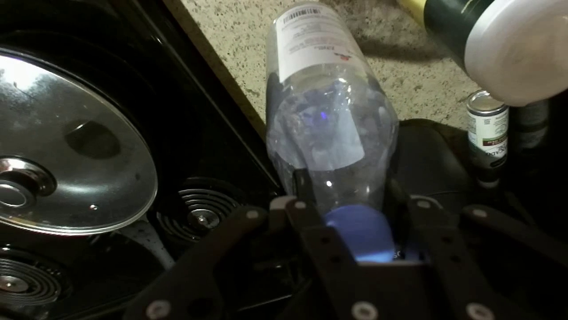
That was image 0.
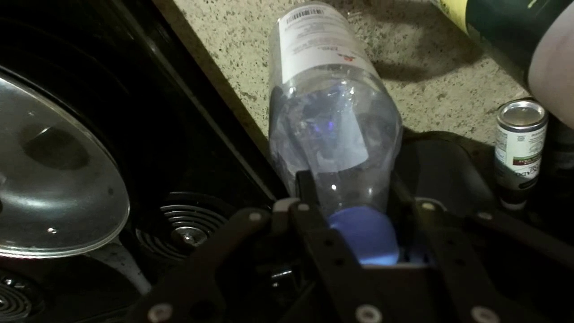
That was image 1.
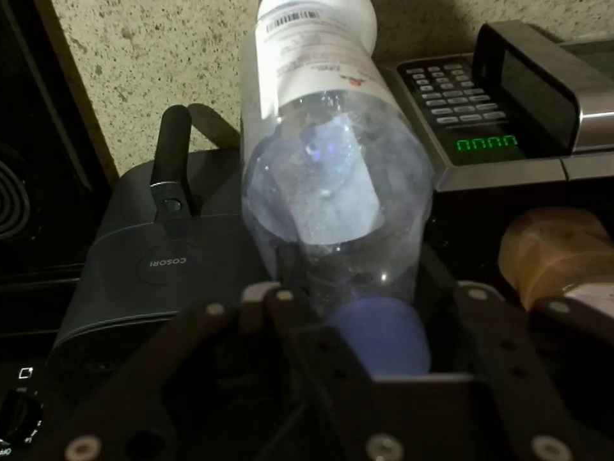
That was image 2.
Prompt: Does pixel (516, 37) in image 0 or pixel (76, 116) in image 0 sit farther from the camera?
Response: pixel (76, 116) in image 0

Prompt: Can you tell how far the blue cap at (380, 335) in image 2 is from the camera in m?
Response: 0.136 m

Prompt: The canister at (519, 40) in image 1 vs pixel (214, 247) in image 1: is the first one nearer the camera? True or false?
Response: false

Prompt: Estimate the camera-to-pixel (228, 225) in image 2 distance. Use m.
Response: 0.477 m

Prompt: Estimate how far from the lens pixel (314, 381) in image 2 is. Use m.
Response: 0.087 m

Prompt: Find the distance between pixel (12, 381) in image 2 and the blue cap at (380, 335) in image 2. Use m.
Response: 0.534 m

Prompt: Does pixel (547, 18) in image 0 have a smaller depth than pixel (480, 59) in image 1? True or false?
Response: true

